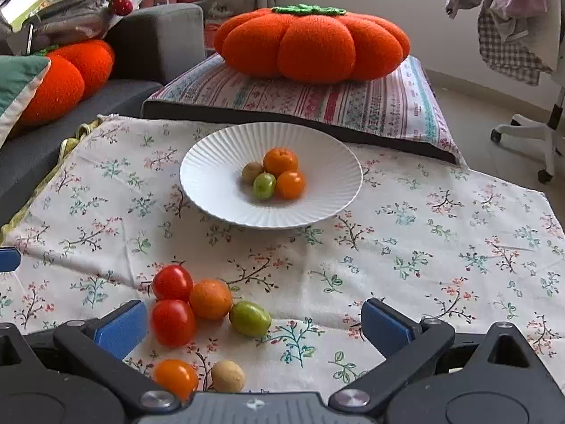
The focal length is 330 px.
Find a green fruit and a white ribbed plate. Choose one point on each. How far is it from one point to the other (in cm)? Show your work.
Green fruit: at (250, 318), depth: about 25.8 cm
White ribbed plate: at (212, 172), depth: about 39.8 cm
Gap in the image plane: about 14.7 cm
Depth gap = 39.8 - 25.8 = 14.0 cm
Straight-line distance = sqrt(gap in the image plane^2 + depth gap^2) = sqrt(14.7^2 + 14.0^2) = 20.3 cm
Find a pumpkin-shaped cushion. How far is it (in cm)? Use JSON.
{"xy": [312, 46], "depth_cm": 43.6}
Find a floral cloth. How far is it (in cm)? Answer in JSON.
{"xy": [435, 243], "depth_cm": 33.7}
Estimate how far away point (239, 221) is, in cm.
31.6
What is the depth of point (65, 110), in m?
0.51
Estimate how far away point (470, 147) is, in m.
1.15
